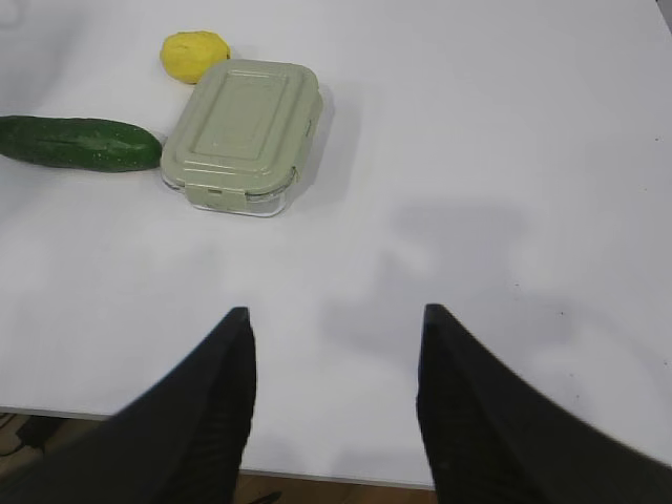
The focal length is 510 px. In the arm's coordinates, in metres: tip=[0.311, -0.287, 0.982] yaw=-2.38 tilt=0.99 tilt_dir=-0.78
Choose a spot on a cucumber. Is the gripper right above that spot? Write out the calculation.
Cucumber: pixel (106, 146)
Going straight down, the gripper lands at: (343, 475)
Offset right in the picture: about -0.192 m
Offset up in the picture: about 0.252 m
Picture right, in the arm's axes = (cos(yaw), sin(yaw)) = (cos(-2.38), sin(-2.38)) = (-0.724, -0.690)
Picture up, in the arm's axes = (-sin(yaw), cos(yaw)) = (0.690, -0.724)
Move = offset right * picture right + offset up * picture up = -0.192 * (-0.724, -0.690) + 0.252 * (0.690, -0.724) = (0.313, -0.050) m
Target = tip + move = (0.311, -0.287) + (0.313, -0.050) = (0.624, -0.337) m
Length of the move = sqrt(0.313^2 + (-0.050)^2) = 0.317 m
Lined up (within 0.02 m)? 0.317 >= 0.02, so no
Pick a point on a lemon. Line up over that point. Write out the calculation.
Lemon: pixel (190, 53)
Going straight down, the gripper lands at: (343, 475)
Offset right in the picture: about -0.137 m
Offset up in the picture: about 0.367 m
Picture right, in the arm's axes = (cos(yaw), sin(yaw)) = (cos(-2.38), sin(-2.38)) = (-0.724, -0.690)
Picture up, in the arm's axes = (-sin(yaw), cos(yaw)) = (0.690, -0.724)
Move = offset right * picture right + offset up * picture up = -0.137 * (-0.724, -0.690) + 0.367 * (0.690, -0.724) = (0.352, -0.171) m
Target = tip + move = (0.311, -0.287) + (0.352, -0.171) = (0.663, -0.458) m
Length of the move = sqrt(0.352^2 + (-0.171)^2) = 0.391 m
Lined up before the move (within 0.02 m)? 0.391 >= 0.02, so no
